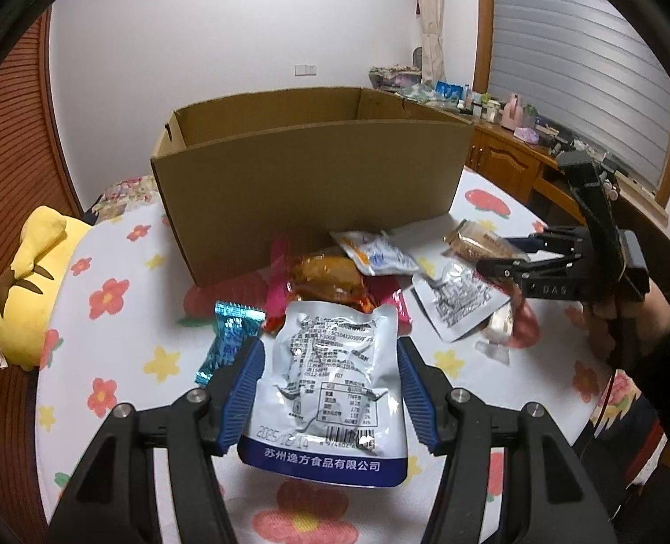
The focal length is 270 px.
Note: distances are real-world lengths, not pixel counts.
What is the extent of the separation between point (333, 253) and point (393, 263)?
0.060 metres

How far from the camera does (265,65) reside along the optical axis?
1.470 meters

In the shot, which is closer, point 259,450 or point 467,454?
point 467,454

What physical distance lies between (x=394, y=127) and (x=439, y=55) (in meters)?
2.126

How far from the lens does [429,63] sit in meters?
1.488

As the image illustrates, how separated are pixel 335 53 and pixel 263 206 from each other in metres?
2.155

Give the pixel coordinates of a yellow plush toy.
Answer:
[28, 284]

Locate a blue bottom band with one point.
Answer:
(332, 465)

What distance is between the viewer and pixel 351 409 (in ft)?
0.305

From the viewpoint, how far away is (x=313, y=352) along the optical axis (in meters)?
0.110

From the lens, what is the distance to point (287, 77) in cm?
159.7

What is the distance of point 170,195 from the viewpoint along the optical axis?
151 millimetres

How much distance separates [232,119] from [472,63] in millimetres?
1984

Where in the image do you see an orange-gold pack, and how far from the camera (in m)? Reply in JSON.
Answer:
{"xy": [328, 280], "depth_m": 0.191}

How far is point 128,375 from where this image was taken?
148 millimetres

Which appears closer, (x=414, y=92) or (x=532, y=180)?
(x=532, y=180)

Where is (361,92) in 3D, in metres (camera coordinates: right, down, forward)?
(0.045, -0.298, 0.376)

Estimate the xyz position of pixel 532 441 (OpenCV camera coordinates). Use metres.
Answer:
(0.055, 0.047, 0.048)

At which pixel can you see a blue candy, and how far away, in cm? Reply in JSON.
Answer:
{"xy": [229, 341], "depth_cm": 16.6}

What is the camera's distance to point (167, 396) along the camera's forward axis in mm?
144

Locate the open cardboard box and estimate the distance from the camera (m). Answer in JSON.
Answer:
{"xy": [306, 191], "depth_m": 0.203}

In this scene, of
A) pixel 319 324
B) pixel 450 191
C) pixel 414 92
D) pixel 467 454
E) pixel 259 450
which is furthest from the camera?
pixel 414 92
